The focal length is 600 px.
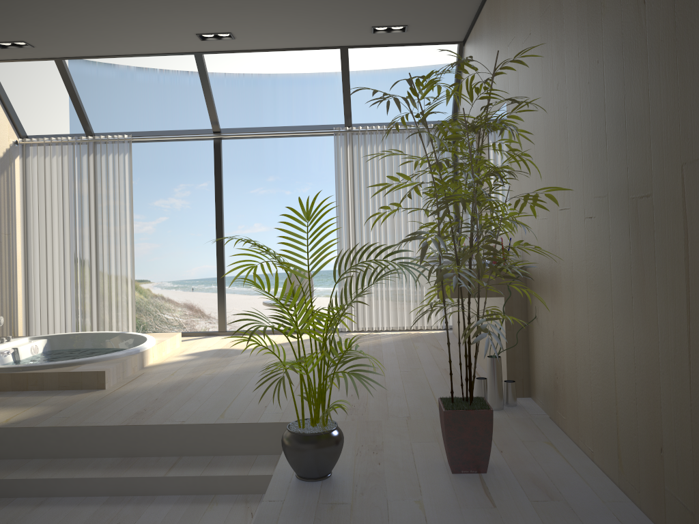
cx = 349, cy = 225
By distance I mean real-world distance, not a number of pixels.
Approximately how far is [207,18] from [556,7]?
9.57 feet

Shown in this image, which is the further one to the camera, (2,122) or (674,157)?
(2,122)

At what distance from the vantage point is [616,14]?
7.23ft

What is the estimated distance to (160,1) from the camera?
4430mm

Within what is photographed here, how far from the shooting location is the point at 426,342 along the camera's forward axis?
5.53m

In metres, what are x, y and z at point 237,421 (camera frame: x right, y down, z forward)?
(-0.60, 1.06, 3.27)

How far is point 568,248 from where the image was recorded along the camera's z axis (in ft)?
9.24

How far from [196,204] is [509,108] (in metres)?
13.2

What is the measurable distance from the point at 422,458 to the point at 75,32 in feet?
14.4

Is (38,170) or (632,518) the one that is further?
(38,170)

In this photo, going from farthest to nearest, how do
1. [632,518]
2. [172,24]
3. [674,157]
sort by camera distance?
[172,24]
[632,518]
[674,157]

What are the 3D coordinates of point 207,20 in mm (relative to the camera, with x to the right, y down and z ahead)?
(-1140, -1648, 4840)

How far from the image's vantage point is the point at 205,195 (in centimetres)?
1617

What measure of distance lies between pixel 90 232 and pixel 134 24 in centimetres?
233

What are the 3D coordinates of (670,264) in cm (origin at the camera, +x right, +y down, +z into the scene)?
(99, 12, 186)

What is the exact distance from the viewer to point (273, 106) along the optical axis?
16.6 m

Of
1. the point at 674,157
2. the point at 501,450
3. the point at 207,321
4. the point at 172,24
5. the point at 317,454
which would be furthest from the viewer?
the point at 207,321

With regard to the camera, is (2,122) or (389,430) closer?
(389,430)

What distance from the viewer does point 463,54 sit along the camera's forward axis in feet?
18.5

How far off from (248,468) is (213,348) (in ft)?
8.51

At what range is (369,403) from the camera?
3.56 metres

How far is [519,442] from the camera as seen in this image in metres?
2.82

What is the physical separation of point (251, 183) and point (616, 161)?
48.2ft
